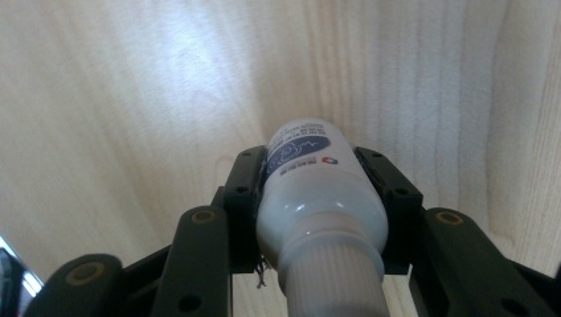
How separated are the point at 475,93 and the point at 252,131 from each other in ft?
0.29

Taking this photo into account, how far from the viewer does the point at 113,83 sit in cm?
11.1

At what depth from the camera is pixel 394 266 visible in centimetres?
7.9

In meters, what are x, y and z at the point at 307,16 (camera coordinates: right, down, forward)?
(0.010, -0.049, 0.100)

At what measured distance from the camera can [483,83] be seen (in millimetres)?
110

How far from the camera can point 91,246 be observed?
0.15 meters

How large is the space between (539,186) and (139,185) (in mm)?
183

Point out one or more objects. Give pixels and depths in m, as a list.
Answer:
- small white bottle (318, 198): 0.067 m
- counter (132, 99): 0.113 m

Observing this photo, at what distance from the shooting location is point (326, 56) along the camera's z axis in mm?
106

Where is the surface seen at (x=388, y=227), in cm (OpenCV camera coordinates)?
(2.8, 1.8, 7.3)

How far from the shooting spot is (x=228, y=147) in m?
0.12

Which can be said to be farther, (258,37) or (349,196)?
(258,37)

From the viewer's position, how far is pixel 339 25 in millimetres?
101

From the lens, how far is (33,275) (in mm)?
159

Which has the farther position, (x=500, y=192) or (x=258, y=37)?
(x=500, y=192)

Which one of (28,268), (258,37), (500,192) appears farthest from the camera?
(28,268)

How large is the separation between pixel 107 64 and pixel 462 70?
134mm
